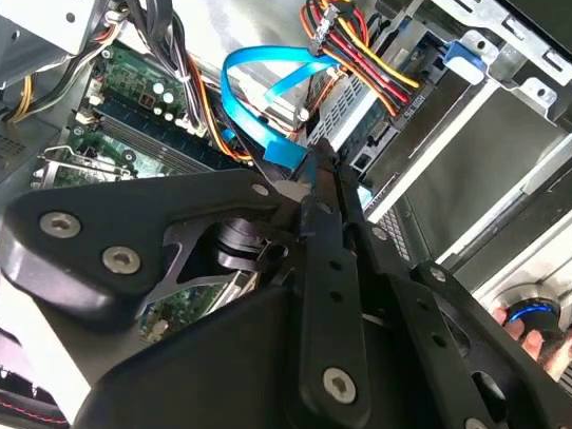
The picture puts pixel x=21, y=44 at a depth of 193 mm.
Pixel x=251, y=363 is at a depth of 69 mm.
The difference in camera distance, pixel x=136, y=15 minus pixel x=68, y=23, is 62 mm.
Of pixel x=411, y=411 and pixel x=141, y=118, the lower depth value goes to pixel x=411, y=411.
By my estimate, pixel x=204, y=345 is 68 mm from the camera.
